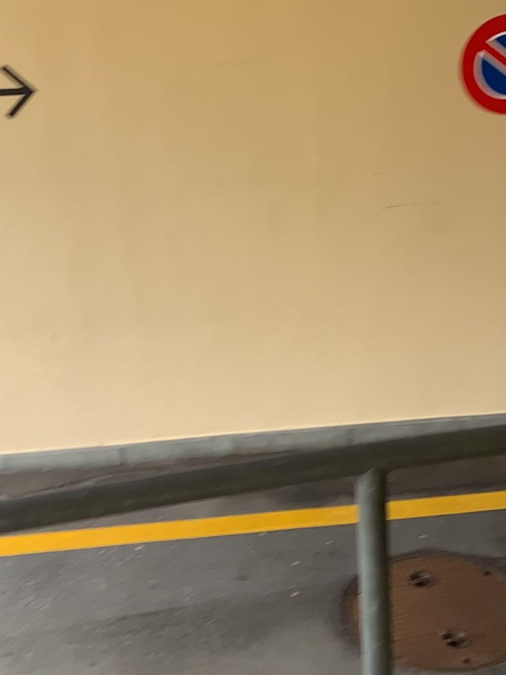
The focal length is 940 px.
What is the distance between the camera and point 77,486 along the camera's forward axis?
47.7 inches

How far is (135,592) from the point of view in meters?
4.24

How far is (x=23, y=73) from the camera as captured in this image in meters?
4.60

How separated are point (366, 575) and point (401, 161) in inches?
142

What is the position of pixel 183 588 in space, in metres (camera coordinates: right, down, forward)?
(-0.30, 1.08, 4.25)

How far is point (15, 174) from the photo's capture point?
4.78 meters

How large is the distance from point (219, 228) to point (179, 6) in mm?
1139

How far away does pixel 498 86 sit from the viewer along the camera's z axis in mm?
4612

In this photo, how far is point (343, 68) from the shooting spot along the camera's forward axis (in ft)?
15.1

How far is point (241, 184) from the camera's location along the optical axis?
4.81 meters

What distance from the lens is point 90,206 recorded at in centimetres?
484

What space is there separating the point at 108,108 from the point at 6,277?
3.45 feet

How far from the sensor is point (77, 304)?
5.04m

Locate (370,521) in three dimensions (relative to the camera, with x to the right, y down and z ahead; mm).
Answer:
(166, 258, 1359)

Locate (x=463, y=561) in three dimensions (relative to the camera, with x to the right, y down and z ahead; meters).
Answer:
(0.93, 0.98, 4.24)
